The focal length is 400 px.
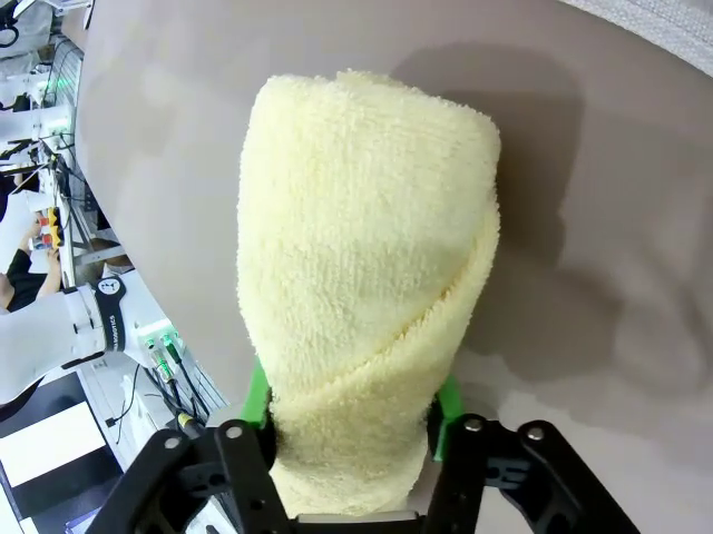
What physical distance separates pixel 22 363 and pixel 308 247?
1.851 ft

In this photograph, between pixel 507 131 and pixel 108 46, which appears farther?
pixel 108 46

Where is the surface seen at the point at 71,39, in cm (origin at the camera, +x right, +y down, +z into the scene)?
(-132.3, -108.9, 129.6)

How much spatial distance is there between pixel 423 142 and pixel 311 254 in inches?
1.42

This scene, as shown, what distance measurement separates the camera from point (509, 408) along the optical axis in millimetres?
149

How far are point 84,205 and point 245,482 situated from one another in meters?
1.86

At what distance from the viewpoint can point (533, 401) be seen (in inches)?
5.56

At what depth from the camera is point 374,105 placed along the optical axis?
82mm

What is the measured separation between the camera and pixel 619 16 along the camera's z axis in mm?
88

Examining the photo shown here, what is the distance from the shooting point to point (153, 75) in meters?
0.30

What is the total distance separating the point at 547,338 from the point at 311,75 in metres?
0.16

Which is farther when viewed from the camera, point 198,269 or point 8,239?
point 8,239

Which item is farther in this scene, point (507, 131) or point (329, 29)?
point (329, 29)

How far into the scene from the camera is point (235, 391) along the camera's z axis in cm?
29.1

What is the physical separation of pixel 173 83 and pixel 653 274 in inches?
12.99

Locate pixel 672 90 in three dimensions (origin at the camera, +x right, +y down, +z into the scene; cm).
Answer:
(9.7, -5.7, 8.8)

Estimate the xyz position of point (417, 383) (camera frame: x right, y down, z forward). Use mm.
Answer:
(16, 29, 104)

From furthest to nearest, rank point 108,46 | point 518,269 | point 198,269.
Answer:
1. point 108,46
2. point 198,269
3. point 518,269

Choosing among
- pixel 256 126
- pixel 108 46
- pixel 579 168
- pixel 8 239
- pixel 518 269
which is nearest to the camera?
pixel 256 126

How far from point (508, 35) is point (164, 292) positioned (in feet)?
1.12

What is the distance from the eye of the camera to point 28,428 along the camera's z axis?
2.353 feet

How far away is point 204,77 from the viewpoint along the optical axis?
0.791 ft

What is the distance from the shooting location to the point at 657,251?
0.10 m
